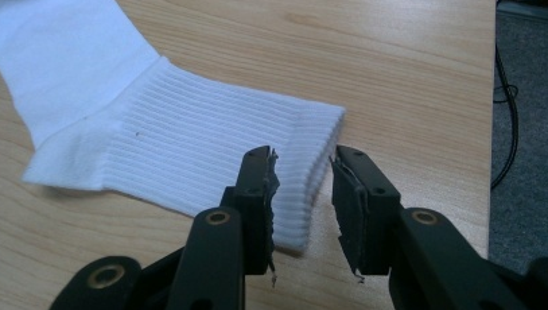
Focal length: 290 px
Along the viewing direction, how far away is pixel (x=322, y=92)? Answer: 15.7 cm
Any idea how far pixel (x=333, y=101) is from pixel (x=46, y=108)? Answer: 16.5 cm
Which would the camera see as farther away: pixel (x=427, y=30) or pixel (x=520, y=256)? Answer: pixel (x=520, y=256)
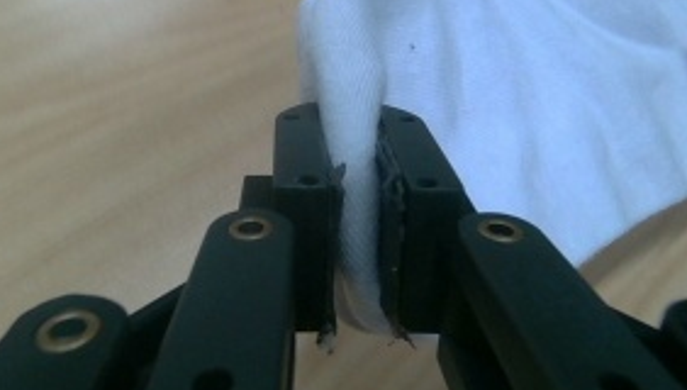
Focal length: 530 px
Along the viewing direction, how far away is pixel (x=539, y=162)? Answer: 13.6 cm
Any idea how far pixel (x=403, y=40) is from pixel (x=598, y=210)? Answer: 6.5 cm
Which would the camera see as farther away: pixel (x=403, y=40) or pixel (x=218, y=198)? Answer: pixel (x=218, y=198)
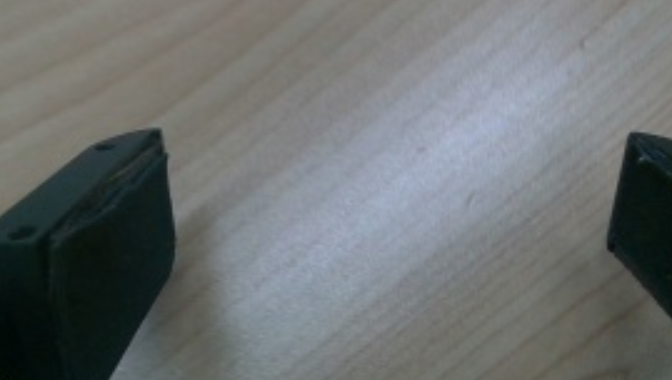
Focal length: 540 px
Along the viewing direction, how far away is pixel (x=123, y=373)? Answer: 10.4 cm
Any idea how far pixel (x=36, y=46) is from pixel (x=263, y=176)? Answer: 6.6 cm
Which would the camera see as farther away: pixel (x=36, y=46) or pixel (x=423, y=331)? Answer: pixel (x=36, y=46)
